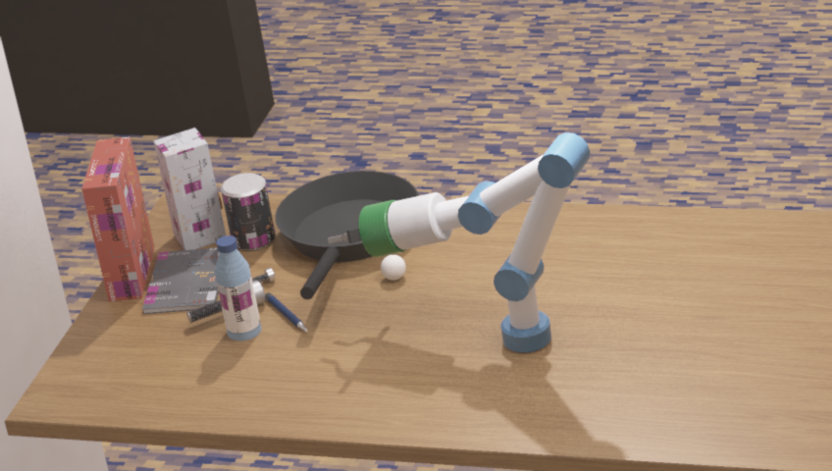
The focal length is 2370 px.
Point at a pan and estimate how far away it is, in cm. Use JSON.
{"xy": [335, 216], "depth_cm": 394.8}
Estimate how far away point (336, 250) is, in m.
3.78
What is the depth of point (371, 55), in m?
6.30
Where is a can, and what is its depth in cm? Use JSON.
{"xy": [248, 211], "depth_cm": 385.3}
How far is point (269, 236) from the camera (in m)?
3.90
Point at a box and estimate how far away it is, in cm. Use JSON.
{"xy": [190, 189], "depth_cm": 387.0}
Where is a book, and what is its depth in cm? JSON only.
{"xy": [182, 281], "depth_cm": 382.5}
